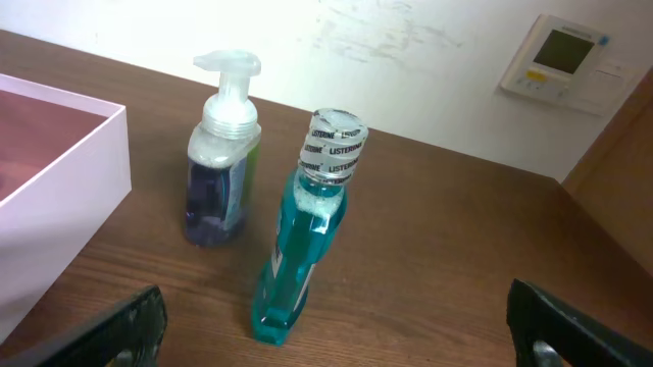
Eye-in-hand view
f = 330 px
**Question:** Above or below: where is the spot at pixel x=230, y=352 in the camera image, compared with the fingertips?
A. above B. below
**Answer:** B

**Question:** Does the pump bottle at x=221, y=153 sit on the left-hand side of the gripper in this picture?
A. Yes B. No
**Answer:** A

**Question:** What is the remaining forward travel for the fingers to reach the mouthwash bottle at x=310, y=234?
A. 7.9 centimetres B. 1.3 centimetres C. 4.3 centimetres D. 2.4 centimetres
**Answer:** A

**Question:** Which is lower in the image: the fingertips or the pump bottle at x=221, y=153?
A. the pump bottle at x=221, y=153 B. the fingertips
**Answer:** B

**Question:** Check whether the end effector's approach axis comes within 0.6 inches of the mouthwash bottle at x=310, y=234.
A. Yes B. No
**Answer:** B

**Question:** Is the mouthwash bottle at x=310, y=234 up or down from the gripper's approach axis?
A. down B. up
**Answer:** A

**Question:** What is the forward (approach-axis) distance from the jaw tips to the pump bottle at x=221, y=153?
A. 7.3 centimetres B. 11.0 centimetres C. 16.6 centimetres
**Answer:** C

